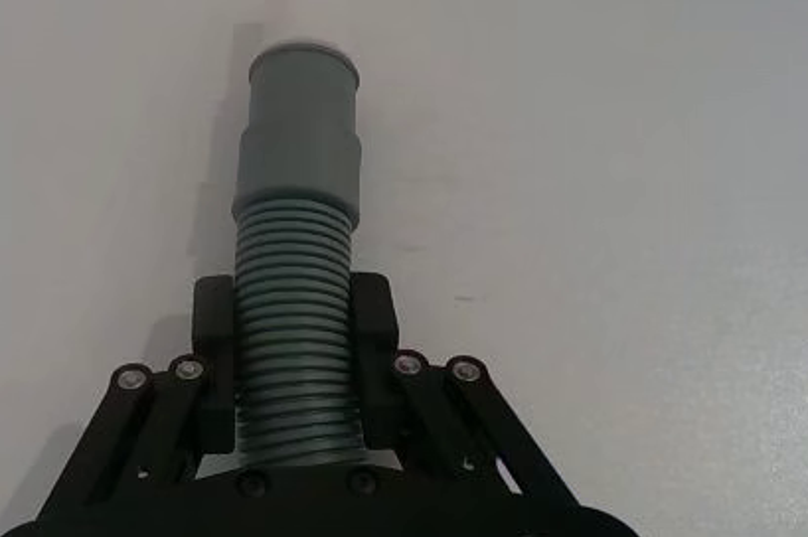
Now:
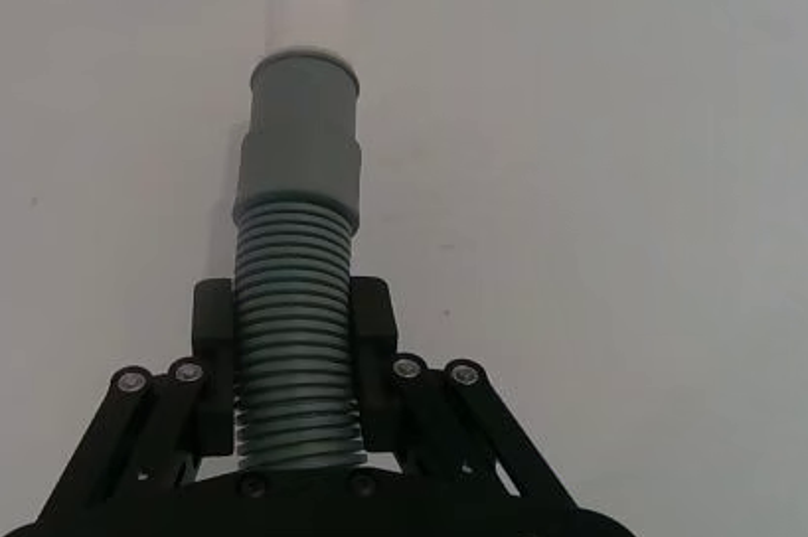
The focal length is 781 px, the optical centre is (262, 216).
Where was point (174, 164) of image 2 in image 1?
[163, 110]
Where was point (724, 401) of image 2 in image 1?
[781, 527]
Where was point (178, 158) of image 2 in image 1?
[169, 104]
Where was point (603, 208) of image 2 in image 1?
[667, 272]
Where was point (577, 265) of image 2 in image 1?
[632, 333]
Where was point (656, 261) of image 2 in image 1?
[720, 346]
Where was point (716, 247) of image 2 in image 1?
[786, 344]
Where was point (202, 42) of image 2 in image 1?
out of view
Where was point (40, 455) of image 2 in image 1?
out of view
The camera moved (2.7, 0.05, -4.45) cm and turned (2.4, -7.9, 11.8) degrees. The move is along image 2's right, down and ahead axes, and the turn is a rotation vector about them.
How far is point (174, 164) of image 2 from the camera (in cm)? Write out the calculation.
Same point in image 1: (163, 110)
Lens distortion: small
With the camera's turn undone = (163, 110) rotated by (-2.4, 7.9, -11.8) degrees = (255, 155)
Disparity in x = 255 - 174 = 81 px
Pixels from centre = 255 - 262 = -7 px
Depth = (focal length * move right - pixels from centre * move ahead) / disparity = (781 * 2.7 - (-7) * (-4.45)) / 81 = (2108.7 - 31.15) / 81 = 2077.55 / 81 = 25.6 cm
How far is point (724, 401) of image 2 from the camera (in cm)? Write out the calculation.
Same point in image 1: (781, 527)
Lens distortion: small
With the camera's turn undone = (781, 527) rotated by (-2.4, 7.9, -11.8) degrees = (1030, 464)
Disparity in x = 1030 - 724 = 306 px
Pixels from centre = 1030 - 262 = 768 px
Depth = (focal length * move right - pixels from centre * move ahead) / disparity = (781 * 2.7 - 768 * (-4.45)) / 306 = (2108.7 - (-3417.6)) / 306 = 5526.3 / 306 = 18.1 cm
